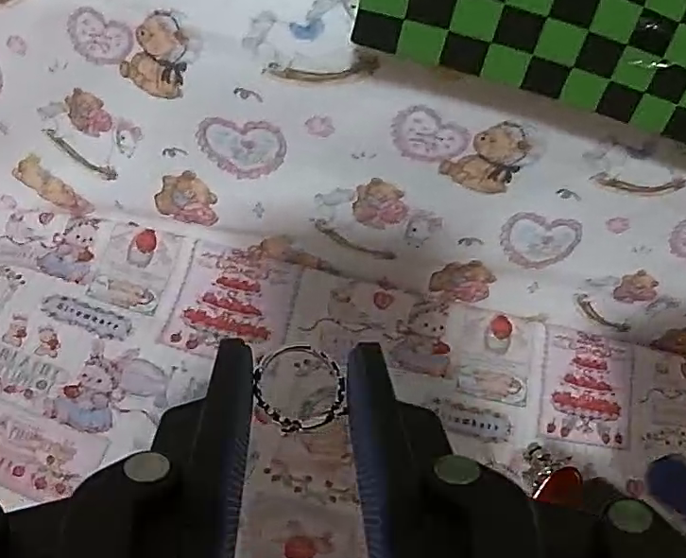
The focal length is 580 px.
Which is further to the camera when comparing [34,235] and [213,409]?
[34,235]

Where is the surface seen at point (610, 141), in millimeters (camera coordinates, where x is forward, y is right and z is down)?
(199, 102, -49)

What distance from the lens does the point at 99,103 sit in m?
0.224

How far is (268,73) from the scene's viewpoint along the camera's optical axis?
199mm

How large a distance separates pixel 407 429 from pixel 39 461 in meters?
0.169

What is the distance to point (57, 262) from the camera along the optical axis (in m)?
0.263

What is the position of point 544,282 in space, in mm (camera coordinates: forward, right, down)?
(263, 96, 3)

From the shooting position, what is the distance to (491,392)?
0.259 m

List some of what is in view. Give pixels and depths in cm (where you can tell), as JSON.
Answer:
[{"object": "red heart pendant", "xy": [557, 487], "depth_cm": 22.8}, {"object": "small beaded ring", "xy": [299, 397]}, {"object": "printed tablecloth", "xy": [13, 334], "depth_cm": 23.3}]

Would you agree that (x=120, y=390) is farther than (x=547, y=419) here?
No

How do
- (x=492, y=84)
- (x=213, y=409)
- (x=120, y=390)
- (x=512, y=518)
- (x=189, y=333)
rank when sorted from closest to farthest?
(x=512, y=518)
(x=213, y=409)
(x=492, y=84)
(x=120, y=390)
(x=189, y=333)

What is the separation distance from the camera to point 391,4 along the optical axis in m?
0.152

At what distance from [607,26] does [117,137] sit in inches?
7.86

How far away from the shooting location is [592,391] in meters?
0.265

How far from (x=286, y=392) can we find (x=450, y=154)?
118 mm

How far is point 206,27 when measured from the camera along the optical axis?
0.189 meters

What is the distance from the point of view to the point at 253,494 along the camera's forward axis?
20.8cm

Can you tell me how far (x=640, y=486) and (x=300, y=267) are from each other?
200 millimetres
